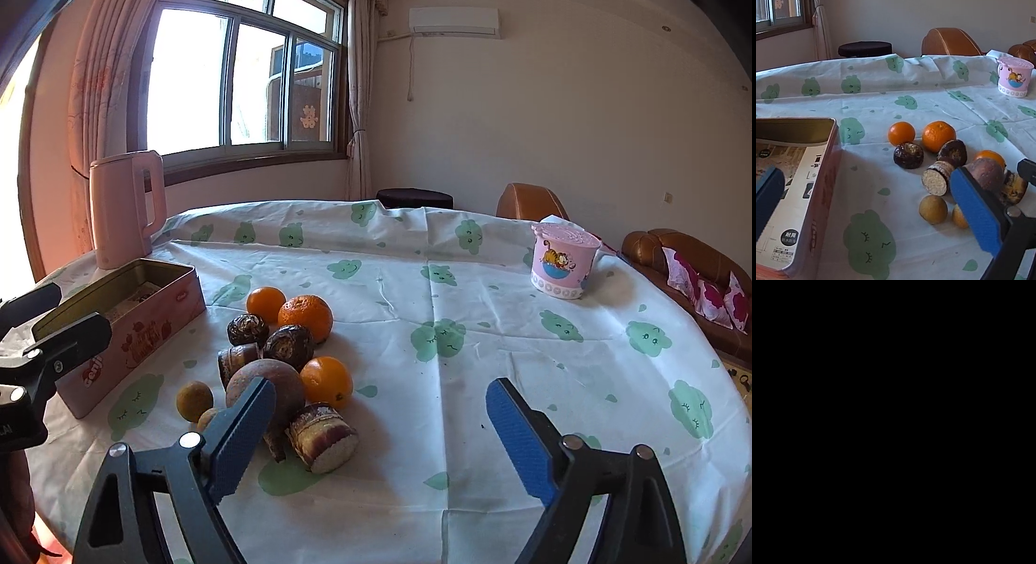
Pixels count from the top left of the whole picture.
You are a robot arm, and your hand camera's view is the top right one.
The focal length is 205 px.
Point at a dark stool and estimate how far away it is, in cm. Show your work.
Position in the image: (864, 48)
Edge pixels: (837, 51), (892, 47)
Size in pixels = sqrt((892 - 837)**2 + (51 - 47)**2) = 55 px
True size ~ 57.6 cm
Depth = focal length * true size / size in pixels = 205 * 57.6 / 55 = 214.7 cm
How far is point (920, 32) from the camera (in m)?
2.335
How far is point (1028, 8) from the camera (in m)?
1.832
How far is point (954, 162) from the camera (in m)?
0.194
